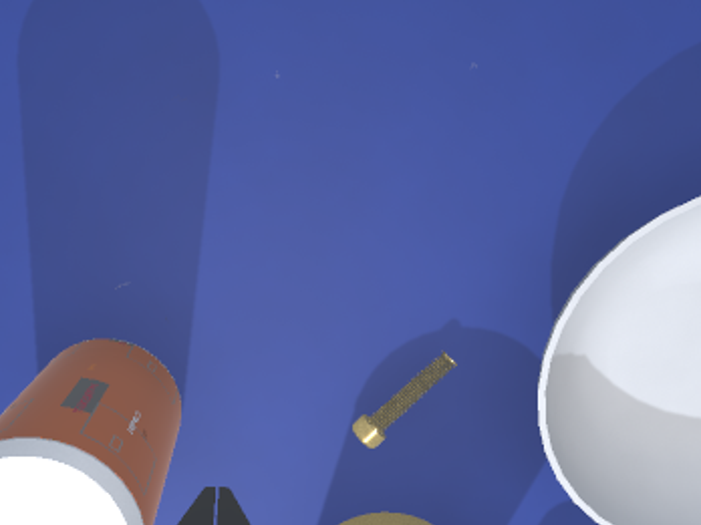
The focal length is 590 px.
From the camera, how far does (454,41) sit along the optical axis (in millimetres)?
275

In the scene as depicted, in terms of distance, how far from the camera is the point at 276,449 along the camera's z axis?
30.0 cm

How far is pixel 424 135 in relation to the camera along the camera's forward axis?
0.921ft

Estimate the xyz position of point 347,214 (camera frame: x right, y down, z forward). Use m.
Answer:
(-0.003, -0.022, 0.282)

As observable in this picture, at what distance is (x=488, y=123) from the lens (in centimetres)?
28.4

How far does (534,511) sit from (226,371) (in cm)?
17.9

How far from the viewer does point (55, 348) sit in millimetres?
271

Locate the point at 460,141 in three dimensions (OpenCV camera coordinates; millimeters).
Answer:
(46, -54, 284)

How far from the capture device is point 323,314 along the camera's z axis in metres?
0.290

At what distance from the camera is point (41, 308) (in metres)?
0.267

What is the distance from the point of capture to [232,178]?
270 mm
